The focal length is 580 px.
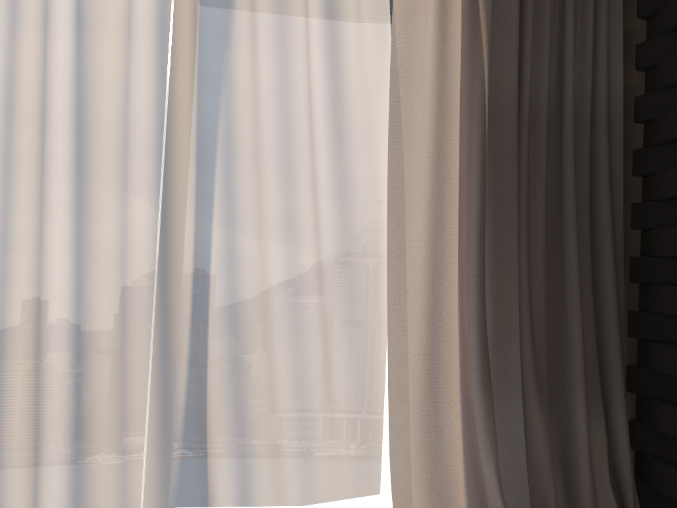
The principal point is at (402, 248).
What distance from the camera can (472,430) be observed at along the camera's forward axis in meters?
1.91

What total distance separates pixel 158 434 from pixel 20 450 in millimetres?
316

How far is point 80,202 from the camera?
1.45 meters

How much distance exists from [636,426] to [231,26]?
6.17ft

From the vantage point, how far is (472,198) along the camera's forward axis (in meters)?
1.89

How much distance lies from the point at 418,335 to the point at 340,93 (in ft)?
2.63

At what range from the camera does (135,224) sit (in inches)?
61.3

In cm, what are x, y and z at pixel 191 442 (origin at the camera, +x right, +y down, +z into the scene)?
(-55, 51, 152)

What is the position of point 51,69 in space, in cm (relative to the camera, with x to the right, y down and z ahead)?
(-89, -45, 147)

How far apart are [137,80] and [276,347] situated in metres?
0.83

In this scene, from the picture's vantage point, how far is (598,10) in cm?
226

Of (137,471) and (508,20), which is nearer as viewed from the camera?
(137,471)

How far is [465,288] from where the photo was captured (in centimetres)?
194

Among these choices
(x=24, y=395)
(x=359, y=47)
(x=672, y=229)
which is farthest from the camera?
(x=672, y=229)

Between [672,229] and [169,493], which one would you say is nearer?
[169,493]

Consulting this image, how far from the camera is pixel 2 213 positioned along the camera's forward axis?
53.8 inches

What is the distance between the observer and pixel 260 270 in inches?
65.4

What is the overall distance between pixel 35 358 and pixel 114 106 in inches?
25.3

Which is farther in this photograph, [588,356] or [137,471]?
[588,356]

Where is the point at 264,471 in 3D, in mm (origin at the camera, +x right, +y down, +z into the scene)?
(-392, 631, 1645)

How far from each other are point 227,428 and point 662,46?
1.94 m

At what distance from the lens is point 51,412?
1.46 m

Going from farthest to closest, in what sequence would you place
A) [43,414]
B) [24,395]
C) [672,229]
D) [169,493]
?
[672,229]
[169,493]
[43,414]
[24,395]
